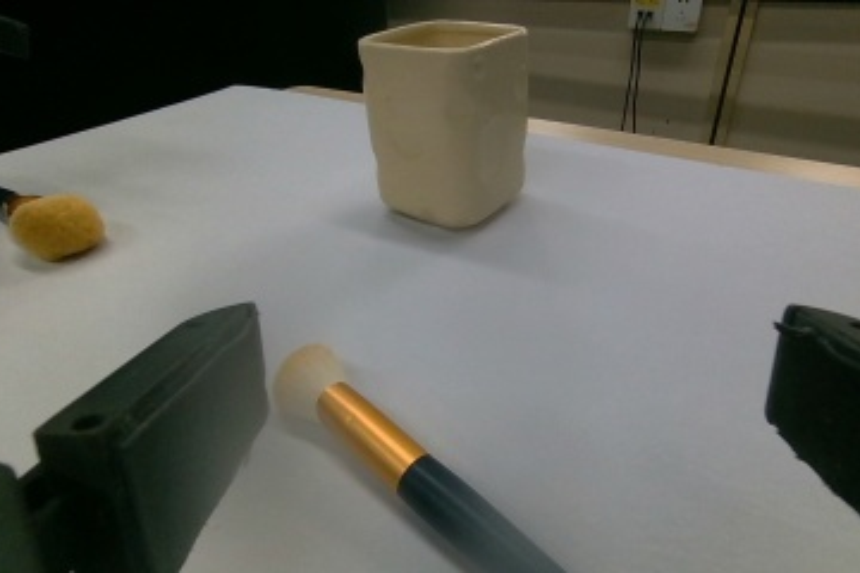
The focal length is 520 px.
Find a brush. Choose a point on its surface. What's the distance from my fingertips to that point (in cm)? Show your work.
Where the fingertips would meet: pixel (508, 315), depth ≈ 11.2 cm
Brush: pixel (56, 220), depth ≈ 30.7 cm
Ahead = object depth - fingertip depth = 30.7 - 11.2 = 19.5 cm
Right of the fingertips ≈ -25.4 cm
Down from the fingertips ≈ -4.5 cm
Total distance = sqrt(ahead^2 + right^2 + down^2) = sqrt(19.5^2 + (-25.4)^2 + (-4.5)^2) = 32.3 cm
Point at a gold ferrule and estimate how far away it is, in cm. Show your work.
Pixel: (385, 447)
Edges: (352, 447), (383, 416)
Size in pixels = sqrt((383 - 352)^2 + (447 - 416)^2) = 44 px
Actual size ≈ 1.5 cm
Distance from the camera = focal length * actual size / size in pixels = 520 * 1.5 / 44 = 17.7 cm
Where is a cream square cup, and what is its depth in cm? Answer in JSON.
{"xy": [445, 65], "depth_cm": 26.5}
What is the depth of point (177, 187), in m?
0.408
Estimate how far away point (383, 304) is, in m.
0.269
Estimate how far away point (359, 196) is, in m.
0.376
